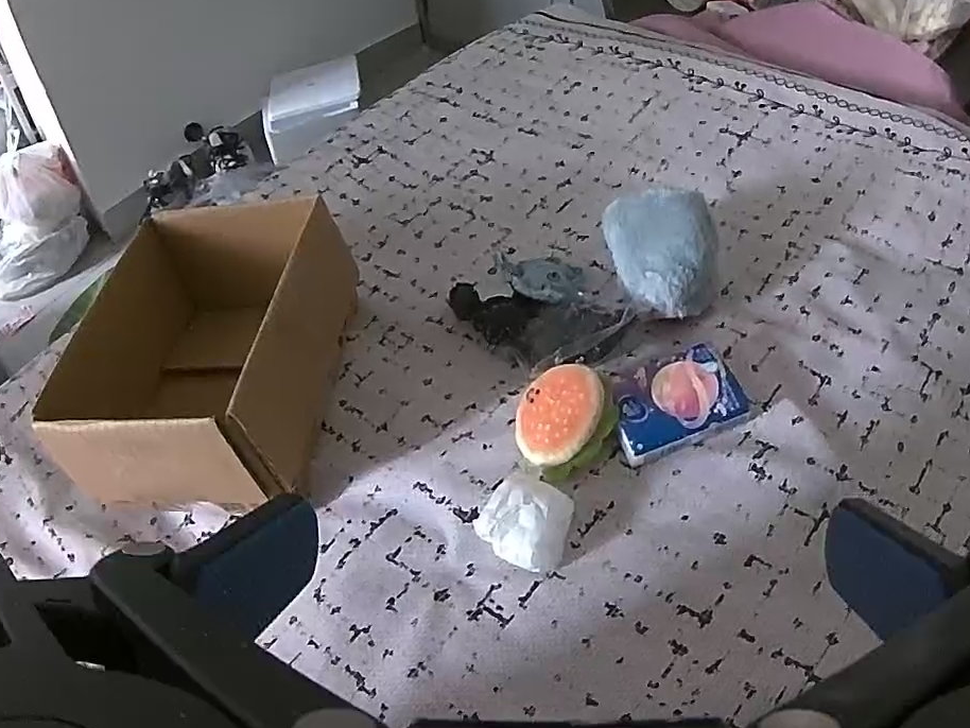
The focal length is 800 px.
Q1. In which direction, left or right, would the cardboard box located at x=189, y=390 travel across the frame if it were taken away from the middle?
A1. left

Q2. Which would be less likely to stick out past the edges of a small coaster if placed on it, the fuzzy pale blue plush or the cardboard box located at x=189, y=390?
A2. the fuzzy pale blue plush

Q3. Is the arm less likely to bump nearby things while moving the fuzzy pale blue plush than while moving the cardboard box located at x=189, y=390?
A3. yes

